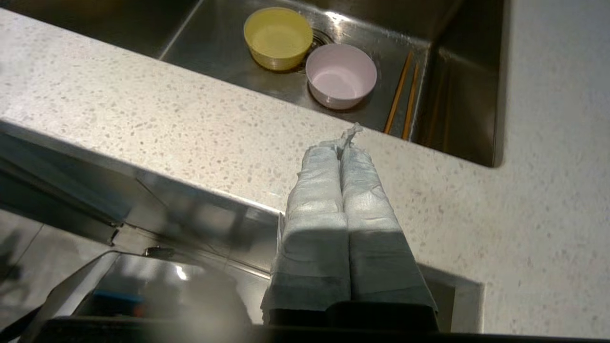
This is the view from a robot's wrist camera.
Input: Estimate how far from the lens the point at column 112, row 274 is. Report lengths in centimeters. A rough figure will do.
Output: 74 centimeters
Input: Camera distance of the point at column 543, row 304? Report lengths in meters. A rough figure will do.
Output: 0.22 meters
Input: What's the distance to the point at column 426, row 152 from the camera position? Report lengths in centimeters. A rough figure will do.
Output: 26 centimeters
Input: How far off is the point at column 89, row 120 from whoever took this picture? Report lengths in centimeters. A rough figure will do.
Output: 25 centimeters
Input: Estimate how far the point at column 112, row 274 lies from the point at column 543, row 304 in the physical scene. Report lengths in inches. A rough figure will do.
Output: 33 inches
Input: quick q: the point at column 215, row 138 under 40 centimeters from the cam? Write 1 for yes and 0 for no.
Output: 1
